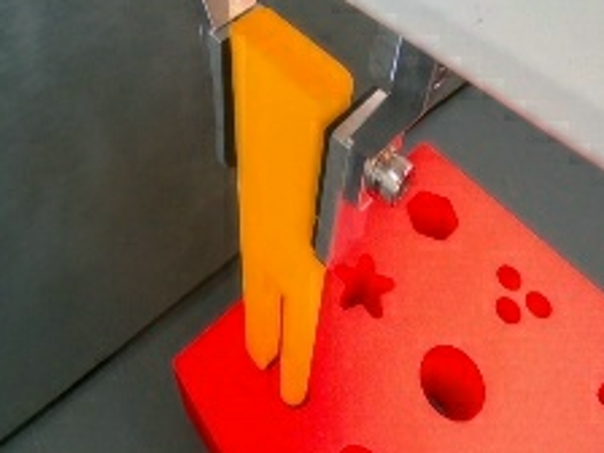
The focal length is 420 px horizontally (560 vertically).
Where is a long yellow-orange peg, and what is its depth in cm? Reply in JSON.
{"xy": [287, 90], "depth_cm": 11.2}
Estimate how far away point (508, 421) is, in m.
0.223
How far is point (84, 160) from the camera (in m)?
0.278
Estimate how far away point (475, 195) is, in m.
0.299
